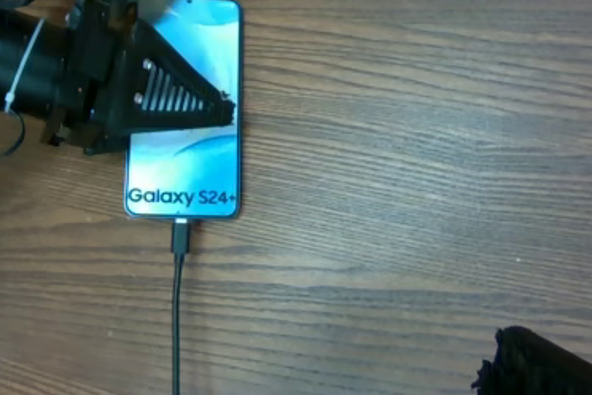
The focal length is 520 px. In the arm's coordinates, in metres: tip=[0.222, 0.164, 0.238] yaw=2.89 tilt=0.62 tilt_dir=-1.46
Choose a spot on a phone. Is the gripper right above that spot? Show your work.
Phone: at (180, 161)
Spot straight below the gripper: (341, 269)
Gap right in the picture ≈ -0.105 m
Gap up in the picture ≈ 0.071 m
Picture right, in the arm's axes = (cos(yaw), sin(yaw)) = (cos(2.89), sin(2.89)) = (-0.969, 0.249)
Picture up, in the arm's axes = (-sin(yaw), cos(yaw)) = (-0.249, -0.969)
Move = gap right × picture right + gap up × picture up = -0.105 × (-0.969, 0.249) + 0.071 × (-0.249, -0.969) = (0.084, -0.095) m
Target = tip + move = (0.222, 0.164) + (0.084, -0.095) = (0.306, 0.069) m
Length of the move = √(0.084² + (-0.095)²) = 0.127 m
Lined up (within 0.02 m)? 0.127 ≥ 0.02, so no
